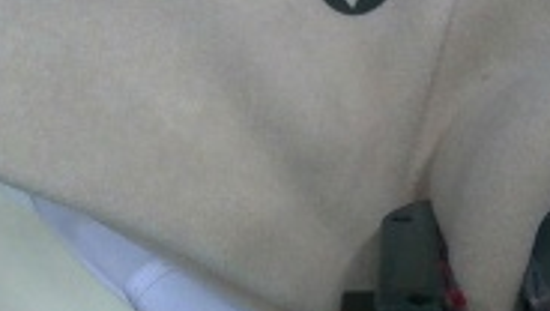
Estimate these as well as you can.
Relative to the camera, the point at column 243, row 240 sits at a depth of 105 mm.
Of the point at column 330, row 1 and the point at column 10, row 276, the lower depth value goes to the point at column 330, row 1.
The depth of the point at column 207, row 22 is 113 mm.
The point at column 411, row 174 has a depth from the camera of 105 mm.
